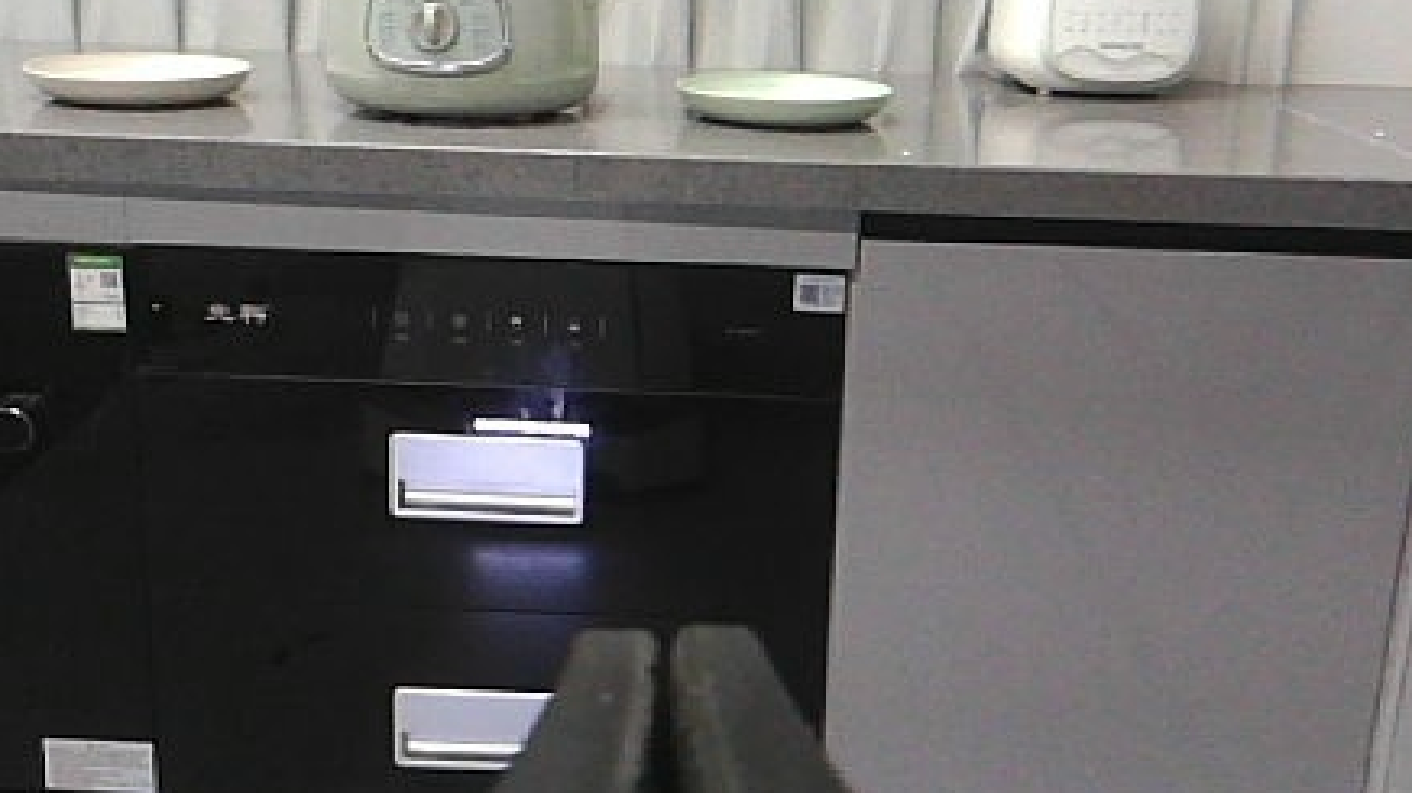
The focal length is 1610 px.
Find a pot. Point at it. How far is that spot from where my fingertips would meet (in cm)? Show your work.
Where the fingertips would meet: at (673, 751), depth ≈ 12.0 cm
Pot: at (429, 40), depth ≈ 132.0 cm
Ahead = object depth - fingertip depth = 132.0 - 12.0 = 120.0 cm
Right of the fingertips ≈ -20.0 cm
Down from the fingertips ≈ -28.5 cm
Distance = √(ahead² + right² + down²) = √(120.0² + (-20.0)² + (-28.5)²) = 124.9 cm
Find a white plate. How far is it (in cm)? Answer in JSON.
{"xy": [69, 76], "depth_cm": 141.6}
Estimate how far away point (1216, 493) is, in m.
1.319
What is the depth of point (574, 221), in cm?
128.0
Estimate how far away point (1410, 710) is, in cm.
131.1
